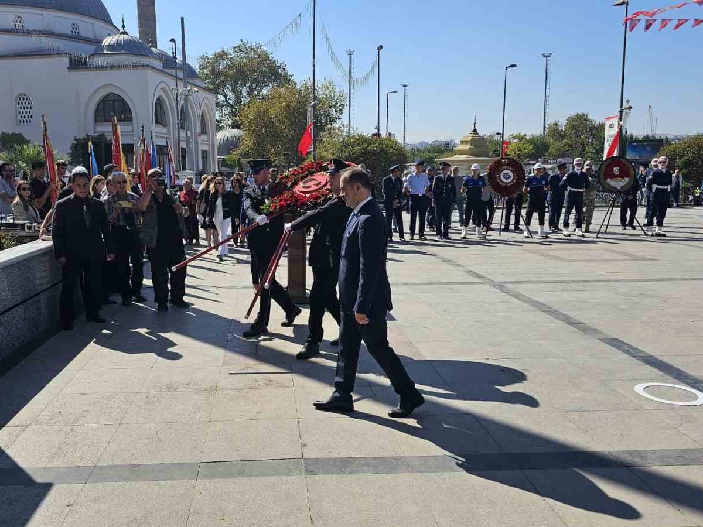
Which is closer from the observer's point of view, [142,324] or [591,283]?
[142,324]

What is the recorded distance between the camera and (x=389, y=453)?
3.87 m

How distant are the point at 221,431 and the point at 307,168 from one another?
3472 millimetres

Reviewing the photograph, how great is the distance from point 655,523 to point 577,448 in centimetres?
82

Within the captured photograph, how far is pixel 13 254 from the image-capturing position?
610cm

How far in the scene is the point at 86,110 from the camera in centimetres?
5370

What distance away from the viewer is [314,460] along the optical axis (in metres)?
3.74

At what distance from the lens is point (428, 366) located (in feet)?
18.3

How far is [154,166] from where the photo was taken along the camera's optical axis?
57.6ft

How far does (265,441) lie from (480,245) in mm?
11623

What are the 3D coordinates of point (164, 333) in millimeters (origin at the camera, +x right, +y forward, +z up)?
(-2068, 6735, -774)

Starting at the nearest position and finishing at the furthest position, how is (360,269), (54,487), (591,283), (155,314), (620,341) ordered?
1. (54,487)
2. (360,269)
3. (620,341)
4. (155,314)
5. (591,283)

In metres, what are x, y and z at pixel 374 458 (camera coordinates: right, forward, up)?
(0.14, 3.80, -1.18)

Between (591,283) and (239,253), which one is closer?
(591,283)

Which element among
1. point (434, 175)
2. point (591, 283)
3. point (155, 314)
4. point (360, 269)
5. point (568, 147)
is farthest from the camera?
point (568, 147)

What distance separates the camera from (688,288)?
9.30 meters

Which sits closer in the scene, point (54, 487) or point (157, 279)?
point (54, 487)

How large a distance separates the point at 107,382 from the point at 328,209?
95.4 inches

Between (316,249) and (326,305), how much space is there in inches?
22.4

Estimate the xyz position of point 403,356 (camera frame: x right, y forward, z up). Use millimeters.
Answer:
(485, 5869, -874)

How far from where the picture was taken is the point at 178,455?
3.76 metres

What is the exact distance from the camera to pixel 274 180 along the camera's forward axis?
755cm

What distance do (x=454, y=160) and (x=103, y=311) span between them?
1035 inches
